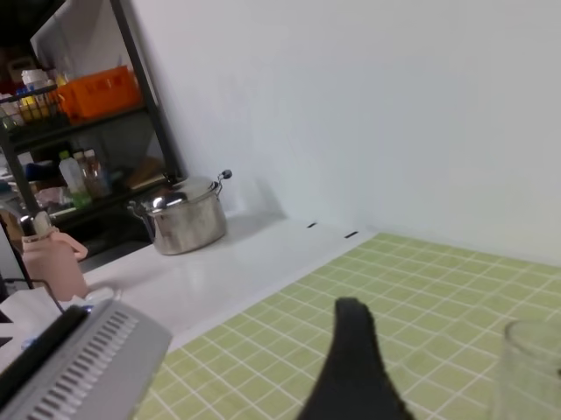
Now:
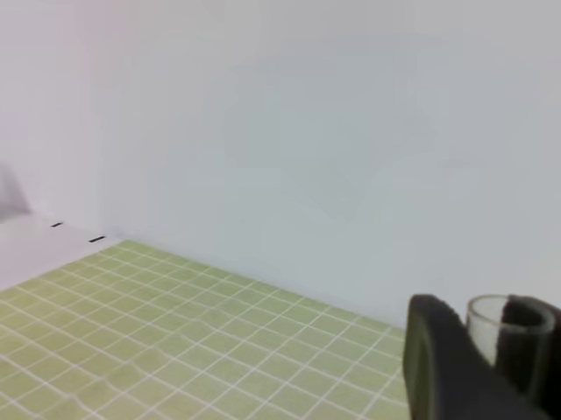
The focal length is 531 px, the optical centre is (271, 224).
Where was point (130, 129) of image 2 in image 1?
[376, 126]
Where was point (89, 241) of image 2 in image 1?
[345, 237]
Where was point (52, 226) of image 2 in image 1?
[308, 226]
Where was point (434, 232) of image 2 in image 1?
out of view
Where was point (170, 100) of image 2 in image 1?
[418, 88]
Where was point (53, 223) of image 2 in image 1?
[308, 224]
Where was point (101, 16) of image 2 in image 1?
[340, 23]
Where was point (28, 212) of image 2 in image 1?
[285, 217]
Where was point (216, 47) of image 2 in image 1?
[466, 25]
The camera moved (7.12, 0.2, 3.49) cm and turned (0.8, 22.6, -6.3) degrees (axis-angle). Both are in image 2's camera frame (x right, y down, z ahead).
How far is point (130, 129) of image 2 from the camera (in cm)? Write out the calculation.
Match in image 1: (376, 126)
Lens distortion: small
Corrected for the turn = (376, 126) rotated by (-0.8, -22.6, 6.3) degrees = (174, 134)
Parallax in x = 174 − 130 = 44 px
Pixels from centre = 174 − 271 = -97 px
Depth = (focal length × move right − pixels from centre × move ahead) / parallax = (531 × 7.12 − (-97) × 3.49) / 44 = (3780.72 − (-338.53)) / 44 = 4119.25 / 44 = 93.6 cm
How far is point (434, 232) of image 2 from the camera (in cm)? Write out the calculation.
Match in image 1: out of view, so can't triangulate
Estimated depth ≈ 65.6 cm
